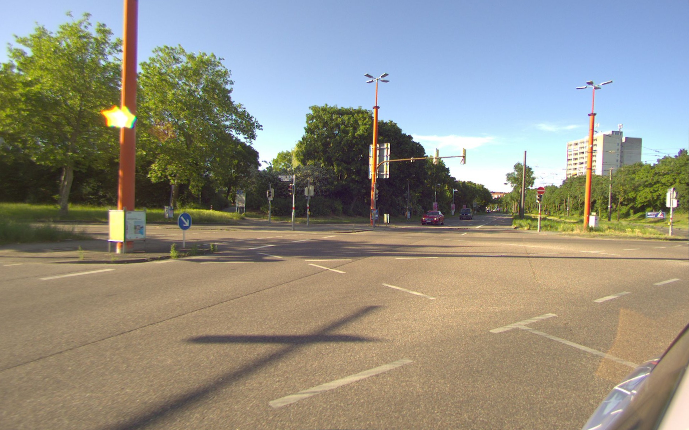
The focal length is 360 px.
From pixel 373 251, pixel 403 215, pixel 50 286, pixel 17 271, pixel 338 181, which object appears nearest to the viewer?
pixel 50 286

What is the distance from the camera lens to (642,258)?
1178cm

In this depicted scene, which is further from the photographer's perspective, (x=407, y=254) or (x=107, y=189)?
(x=107, y=189)

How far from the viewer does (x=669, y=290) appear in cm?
692

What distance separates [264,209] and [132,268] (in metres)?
31.5

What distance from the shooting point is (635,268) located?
955 cm

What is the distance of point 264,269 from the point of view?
8.43 m

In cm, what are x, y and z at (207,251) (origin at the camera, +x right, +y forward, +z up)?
(-446, 1198, -131)

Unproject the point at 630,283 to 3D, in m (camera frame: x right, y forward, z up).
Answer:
(6.12, 7.51, -1.48)

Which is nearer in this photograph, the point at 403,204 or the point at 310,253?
the point at 310,253

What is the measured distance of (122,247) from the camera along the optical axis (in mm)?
10963

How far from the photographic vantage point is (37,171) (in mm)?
44718

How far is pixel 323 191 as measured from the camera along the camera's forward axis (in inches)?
1640

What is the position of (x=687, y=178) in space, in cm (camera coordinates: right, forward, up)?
(6527, 6689, 590)

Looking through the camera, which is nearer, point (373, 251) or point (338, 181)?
point (373, 251)

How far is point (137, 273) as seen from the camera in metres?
7.75

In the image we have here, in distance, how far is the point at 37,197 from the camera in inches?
1751

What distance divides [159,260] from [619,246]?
18100mm

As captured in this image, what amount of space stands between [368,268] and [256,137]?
35901mm

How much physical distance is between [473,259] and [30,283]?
1064 centimetres

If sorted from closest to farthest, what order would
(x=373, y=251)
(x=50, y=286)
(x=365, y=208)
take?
(x=50, y=286) → (x=373, y=251) → (x=365, y=208)

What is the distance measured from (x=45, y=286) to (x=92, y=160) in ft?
82.8

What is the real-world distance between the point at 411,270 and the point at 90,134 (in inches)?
1260
